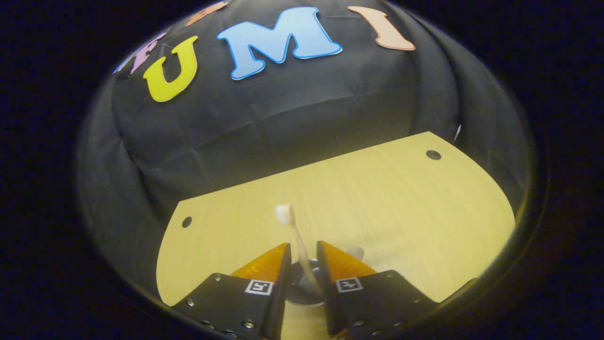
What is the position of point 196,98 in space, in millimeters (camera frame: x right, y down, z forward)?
(-362, -288, 358)

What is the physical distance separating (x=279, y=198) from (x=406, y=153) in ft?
1.277

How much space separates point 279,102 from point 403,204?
0.436 metres

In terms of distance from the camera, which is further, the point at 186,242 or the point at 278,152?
the point at 278,152

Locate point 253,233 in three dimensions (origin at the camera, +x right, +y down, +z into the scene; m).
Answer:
(-0.106, 0.144, 0.290)

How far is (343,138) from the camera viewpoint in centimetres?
46.8

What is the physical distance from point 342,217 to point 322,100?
36.4cm

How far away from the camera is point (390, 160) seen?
14.52 inches

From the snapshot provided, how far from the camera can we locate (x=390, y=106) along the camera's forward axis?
1.337 feet

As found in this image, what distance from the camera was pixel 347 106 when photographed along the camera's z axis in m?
0.410

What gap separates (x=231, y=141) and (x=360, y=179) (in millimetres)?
416

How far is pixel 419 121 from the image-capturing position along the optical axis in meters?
0.436

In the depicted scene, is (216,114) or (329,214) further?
(216,114)

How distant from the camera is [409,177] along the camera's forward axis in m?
0.301

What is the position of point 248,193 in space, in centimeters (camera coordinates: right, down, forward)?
(-15.5, 6.5, 41.0)

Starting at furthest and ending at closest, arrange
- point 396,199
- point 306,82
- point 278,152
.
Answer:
point 278,152, point 306,82, point 396,199

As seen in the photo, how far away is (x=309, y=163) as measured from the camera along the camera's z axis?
51.2 centimetres

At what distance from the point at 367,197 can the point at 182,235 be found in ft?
1.709

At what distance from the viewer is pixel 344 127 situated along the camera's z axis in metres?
0.448

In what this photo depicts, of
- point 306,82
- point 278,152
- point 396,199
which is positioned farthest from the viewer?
point 278,152

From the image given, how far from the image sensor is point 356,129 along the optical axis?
452 mm

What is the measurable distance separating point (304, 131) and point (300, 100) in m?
0.111

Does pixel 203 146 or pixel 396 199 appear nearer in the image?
pixel 396 199
